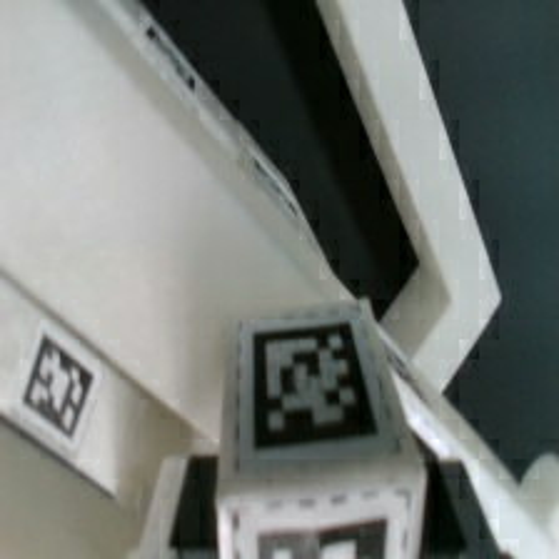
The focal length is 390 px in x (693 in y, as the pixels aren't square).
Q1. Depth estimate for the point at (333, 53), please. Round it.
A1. Roughly 18 centimeters.

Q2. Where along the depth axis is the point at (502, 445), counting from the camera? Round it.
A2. The point at (502, 445) sits about 25 centimeters away.

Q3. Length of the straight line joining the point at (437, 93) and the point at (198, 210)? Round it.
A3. About 14 centimeters, straight-line.

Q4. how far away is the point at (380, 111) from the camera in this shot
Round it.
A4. Around 16 centimeters.

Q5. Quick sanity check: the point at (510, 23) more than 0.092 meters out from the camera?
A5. yep

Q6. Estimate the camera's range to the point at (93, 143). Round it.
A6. Approximately 9 centimeters.

